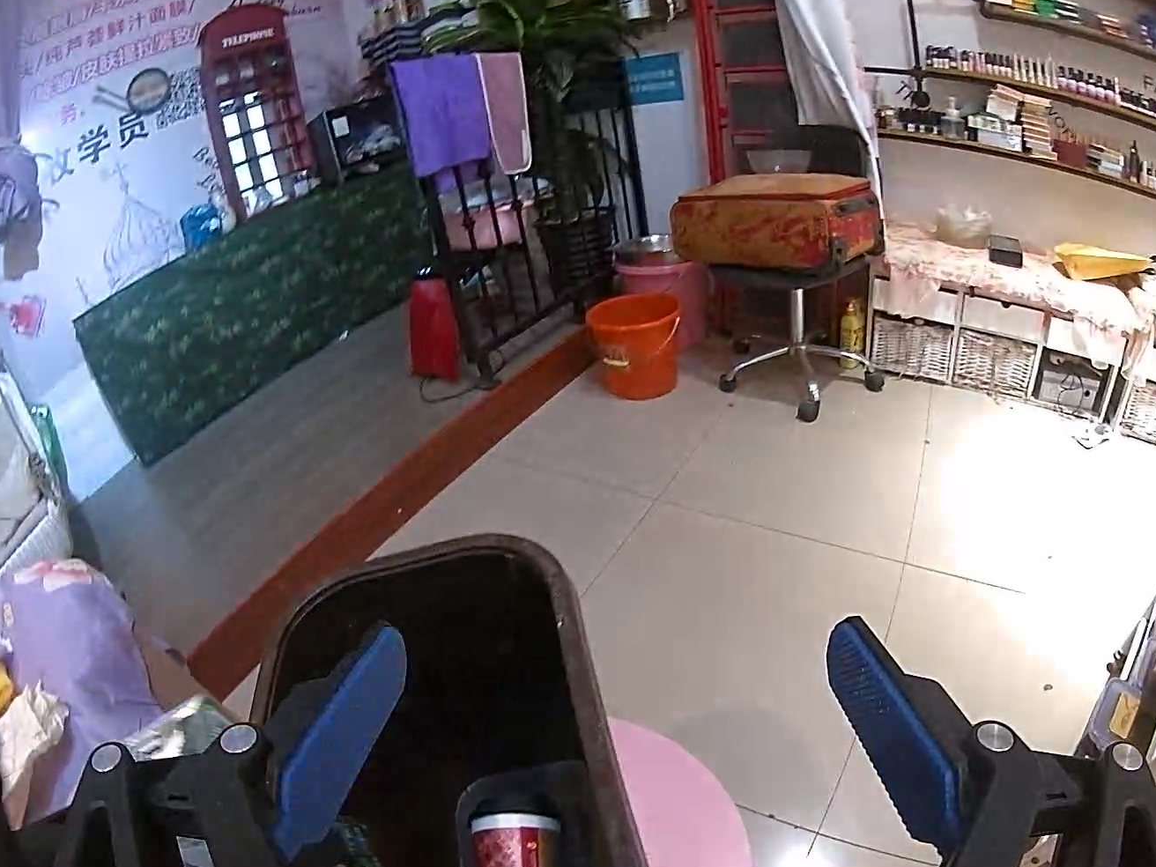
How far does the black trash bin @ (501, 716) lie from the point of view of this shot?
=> 42.1 centimetres
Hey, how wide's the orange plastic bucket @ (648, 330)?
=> 24.1 centimetres
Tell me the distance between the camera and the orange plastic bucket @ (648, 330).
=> 153.1 centimetres
